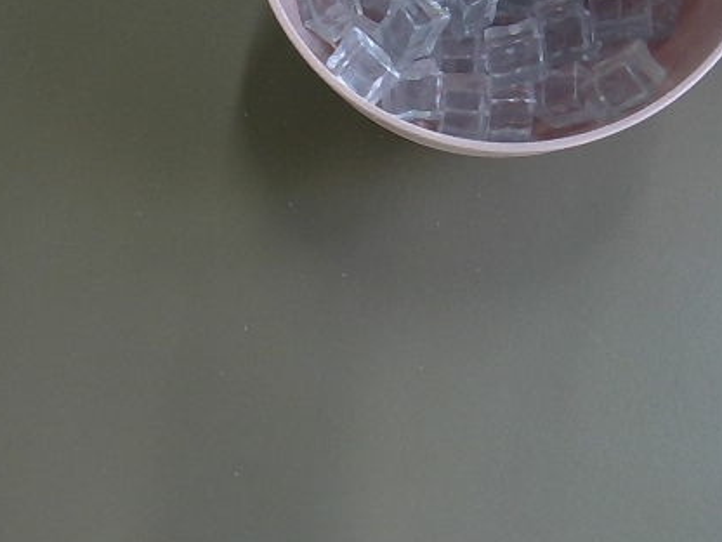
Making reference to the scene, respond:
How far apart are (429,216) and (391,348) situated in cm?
6.6

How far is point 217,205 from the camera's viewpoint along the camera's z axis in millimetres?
392

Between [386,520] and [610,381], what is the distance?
12.4 cm

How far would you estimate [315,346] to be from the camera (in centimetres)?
38.3

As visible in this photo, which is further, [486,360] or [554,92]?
[486,360]

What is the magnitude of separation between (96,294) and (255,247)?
8.1 cm

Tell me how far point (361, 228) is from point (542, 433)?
0.129 meters

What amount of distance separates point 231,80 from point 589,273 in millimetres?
197

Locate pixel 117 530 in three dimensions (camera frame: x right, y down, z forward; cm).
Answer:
(-11.6, 12.3, 37.6)

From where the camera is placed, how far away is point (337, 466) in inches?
14.84

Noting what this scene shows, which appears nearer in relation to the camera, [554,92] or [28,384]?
[554,92]

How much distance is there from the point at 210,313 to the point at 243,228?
44 millimetres

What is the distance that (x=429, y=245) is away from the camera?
38.7 centimetres

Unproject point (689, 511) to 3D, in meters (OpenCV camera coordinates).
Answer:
(0.152, 0.111, 0.371)

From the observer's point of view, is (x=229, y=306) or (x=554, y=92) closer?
(x=554, y=92)

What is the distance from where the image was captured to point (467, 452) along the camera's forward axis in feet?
1.235

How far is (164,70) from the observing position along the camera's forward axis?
1.311 feet

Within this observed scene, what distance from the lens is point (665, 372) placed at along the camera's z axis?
37.9 cm

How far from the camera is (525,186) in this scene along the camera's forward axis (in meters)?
0.389

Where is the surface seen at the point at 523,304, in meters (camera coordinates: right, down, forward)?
(0.077, 0.016, 0.383)

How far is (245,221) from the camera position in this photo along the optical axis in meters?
0.391
